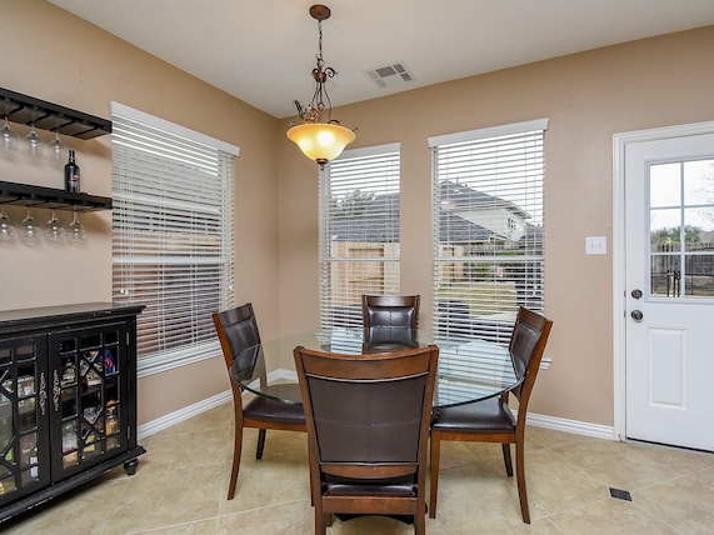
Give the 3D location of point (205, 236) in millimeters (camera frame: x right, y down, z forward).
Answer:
(-1319, -269, 3421)

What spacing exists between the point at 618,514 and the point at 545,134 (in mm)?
2500

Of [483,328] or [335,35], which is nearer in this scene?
[335,35]

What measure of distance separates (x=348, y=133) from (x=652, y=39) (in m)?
2.25

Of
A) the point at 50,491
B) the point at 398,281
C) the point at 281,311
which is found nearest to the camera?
the point at 50,491

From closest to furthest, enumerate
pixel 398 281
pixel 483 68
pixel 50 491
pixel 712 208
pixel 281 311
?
pixel 50 491 → pixel 712 208 → pixel 483 68 → pixel 398 281 → pixel 281 311

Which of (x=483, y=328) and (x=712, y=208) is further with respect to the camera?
(x=483, y=328)

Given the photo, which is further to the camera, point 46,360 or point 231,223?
point 231,223

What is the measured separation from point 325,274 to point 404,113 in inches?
68.4

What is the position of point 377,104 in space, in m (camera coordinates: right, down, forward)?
(0.19, -1.54, 3.62)

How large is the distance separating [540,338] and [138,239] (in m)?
2.78

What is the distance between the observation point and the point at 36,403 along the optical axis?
6.44 ft

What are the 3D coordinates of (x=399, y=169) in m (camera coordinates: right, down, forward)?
(0.40, -0.91, 3.53)

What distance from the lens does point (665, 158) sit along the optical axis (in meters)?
2.52

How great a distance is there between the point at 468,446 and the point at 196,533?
67.3 inches

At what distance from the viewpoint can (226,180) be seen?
3.60 metres

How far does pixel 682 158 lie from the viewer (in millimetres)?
2473

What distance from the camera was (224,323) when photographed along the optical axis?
2274 millimetres

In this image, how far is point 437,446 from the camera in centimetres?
189

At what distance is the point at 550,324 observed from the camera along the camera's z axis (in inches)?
71.8

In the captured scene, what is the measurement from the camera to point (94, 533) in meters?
1.88

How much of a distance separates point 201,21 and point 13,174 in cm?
143

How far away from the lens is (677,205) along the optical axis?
2505 millimetres
